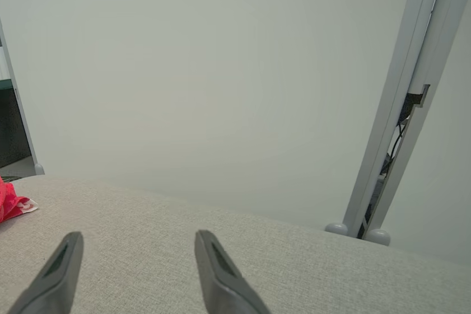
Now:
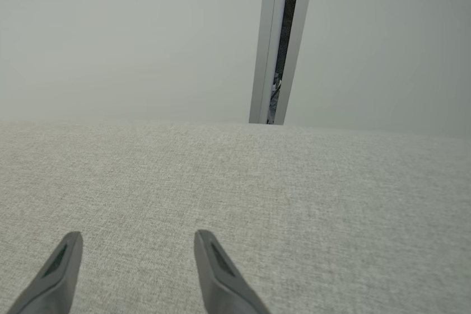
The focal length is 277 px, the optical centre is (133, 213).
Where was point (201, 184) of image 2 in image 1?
out of view
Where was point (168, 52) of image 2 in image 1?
[270, 145]
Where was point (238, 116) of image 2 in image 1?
[332, 211]
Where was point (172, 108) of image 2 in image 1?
[264, 193]
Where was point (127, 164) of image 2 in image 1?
[266, 277]
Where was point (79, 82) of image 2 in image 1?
[178, 155]
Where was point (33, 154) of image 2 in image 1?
[170, 244]
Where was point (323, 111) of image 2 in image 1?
[425, 223]
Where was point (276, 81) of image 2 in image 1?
[378, 187]
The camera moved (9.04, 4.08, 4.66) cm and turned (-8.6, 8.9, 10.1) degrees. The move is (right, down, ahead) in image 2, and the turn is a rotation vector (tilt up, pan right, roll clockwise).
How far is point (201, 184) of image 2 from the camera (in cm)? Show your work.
In image 1: out of view, so can't triangulate
Estimated depth ≈ 18.7 cm
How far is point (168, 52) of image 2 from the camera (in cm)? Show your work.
In image 1: (270, 145)
Lens distortion: small
Without the rotation = (270, 145) rotated by (8.6, -8.9, -10.1) degrees = (209, 85)
Shift in x = 209 - 168 = 41 px
Pixels from centre = 209 - 133 = 76 px
Depth = (focal length * move right - pixels from centre * move ahead) / shift = (277 * 9.04 - 76 * 4.66) / 41 = (2504.08 - 354.16) / 41 = 2149.92 / 41 = 52.4 cm
